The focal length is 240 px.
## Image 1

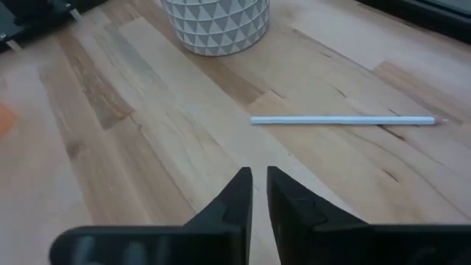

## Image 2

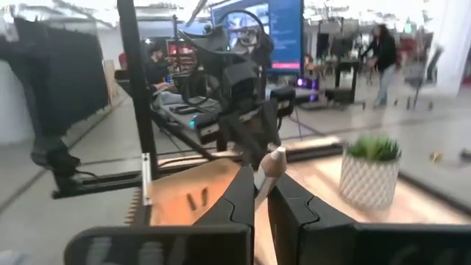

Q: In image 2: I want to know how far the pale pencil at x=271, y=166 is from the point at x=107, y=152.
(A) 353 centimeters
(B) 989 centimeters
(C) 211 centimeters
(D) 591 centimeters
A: (A)
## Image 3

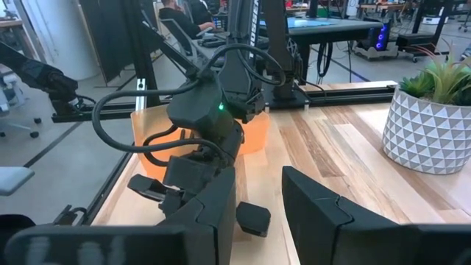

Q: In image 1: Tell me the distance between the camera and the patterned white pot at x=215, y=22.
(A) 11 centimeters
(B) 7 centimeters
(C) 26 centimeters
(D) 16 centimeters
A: (C)
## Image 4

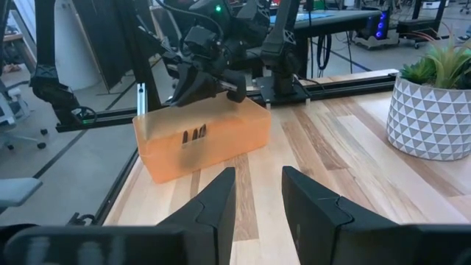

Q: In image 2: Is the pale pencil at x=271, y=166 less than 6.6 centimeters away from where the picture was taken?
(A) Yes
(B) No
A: (B)
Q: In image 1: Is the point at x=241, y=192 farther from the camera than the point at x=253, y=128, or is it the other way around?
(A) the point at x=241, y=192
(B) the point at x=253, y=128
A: (B)
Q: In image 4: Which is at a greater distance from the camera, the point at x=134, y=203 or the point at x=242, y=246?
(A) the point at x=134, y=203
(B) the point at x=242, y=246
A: (A)
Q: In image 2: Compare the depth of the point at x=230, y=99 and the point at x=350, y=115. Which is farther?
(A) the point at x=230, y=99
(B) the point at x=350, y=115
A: (B)
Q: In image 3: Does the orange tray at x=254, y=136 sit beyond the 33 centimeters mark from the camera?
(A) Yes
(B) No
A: (A)
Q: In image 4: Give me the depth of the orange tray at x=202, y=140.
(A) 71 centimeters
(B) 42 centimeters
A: (B)
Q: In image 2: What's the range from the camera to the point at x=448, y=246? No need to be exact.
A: 4 centimeters
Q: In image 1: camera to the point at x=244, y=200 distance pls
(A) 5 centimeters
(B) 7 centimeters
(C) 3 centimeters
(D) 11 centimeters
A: (B)
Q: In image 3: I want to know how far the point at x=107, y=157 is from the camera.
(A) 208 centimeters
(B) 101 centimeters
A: (A)
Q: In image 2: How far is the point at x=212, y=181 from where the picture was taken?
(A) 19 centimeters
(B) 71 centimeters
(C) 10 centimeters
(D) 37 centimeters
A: (B)
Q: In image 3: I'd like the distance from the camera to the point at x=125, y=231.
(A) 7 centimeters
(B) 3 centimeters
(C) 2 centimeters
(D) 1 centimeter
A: (B)
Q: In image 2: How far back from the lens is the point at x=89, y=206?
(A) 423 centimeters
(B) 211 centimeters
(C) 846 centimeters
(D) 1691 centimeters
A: (B)
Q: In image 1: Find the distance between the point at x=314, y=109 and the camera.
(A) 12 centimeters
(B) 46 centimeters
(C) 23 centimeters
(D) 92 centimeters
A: (C)
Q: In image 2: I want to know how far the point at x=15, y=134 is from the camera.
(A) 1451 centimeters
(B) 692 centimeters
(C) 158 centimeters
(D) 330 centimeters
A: (D)
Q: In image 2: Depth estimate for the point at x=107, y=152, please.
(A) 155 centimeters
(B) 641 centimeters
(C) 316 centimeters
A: (C)
